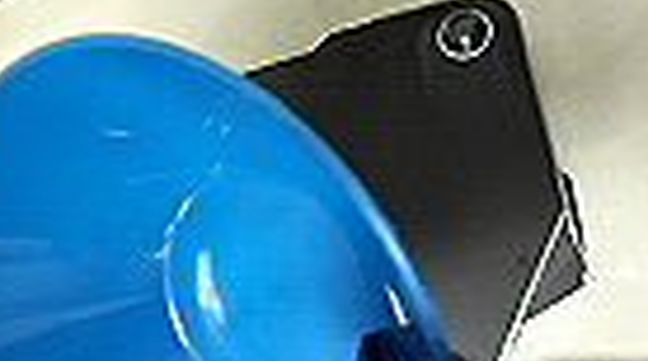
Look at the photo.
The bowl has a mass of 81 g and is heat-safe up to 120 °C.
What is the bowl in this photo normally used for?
Holding food
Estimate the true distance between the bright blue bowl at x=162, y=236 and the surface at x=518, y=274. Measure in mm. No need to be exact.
Approx. 313 mm
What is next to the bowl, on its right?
A flat black object with a round ring near one corner
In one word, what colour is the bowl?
Blue
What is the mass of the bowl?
81 g
